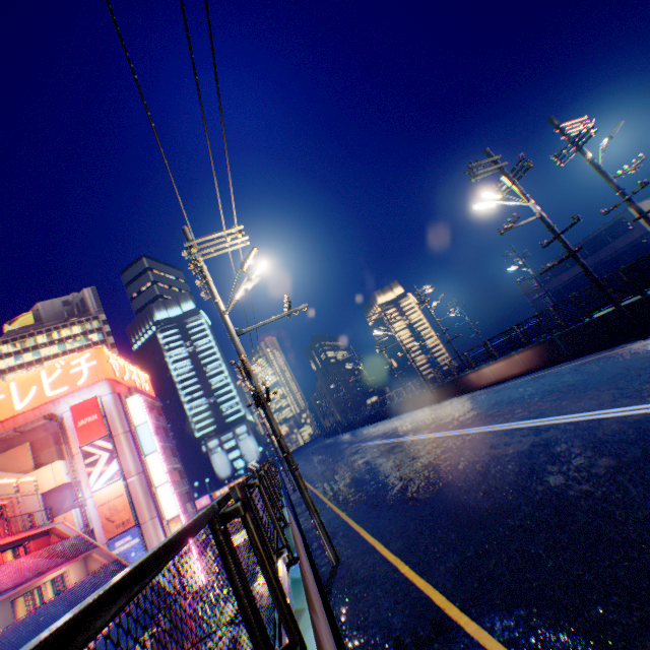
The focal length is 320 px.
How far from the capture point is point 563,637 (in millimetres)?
3047

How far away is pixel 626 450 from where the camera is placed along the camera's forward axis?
217 inches

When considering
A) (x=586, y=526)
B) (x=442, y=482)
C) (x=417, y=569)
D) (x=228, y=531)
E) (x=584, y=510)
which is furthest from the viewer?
(x=442, y=482)

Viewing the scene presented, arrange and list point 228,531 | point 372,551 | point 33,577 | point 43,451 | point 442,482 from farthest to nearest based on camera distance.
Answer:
1. point 43,451
2. point 33,577
3. point 442,482
4. point 372,551
5. point 228,531

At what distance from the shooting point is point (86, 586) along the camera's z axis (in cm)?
2184

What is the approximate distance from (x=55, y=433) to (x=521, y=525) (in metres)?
42.2

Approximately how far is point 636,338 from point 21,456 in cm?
4618

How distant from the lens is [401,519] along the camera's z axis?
7.73m

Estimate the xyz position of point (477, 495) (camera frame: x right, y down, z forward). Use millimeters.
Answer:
(3217, 3580, 6840)

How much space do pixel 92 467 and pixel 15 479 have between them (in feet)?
21.7

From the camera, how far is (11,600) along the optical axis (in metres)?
19.3

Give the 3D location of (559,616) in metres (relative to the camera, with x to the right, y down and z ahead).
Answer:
(2.35, 2.93, 3.26)

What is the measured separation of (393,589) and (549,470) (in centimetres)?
366

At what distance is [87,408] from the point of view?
3350 centimetres

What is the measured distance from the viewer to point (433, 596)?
4535 mm

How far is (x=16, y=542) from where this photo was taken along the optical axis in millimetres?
23609

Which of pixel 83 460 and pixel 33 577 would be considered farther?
pixel 83 460

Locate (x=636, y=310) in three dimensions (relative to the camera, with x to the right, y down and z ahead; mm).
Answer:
(11696, -553, 12211)

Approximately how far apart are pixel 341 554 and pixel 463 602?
4.20m

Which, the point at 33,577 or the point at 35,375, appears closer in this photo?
the point at 33,577

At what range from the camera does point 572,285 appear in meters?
41.4

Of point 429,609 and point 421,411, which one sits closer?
point 429,609

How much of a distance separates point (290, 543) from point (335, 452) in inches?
1172
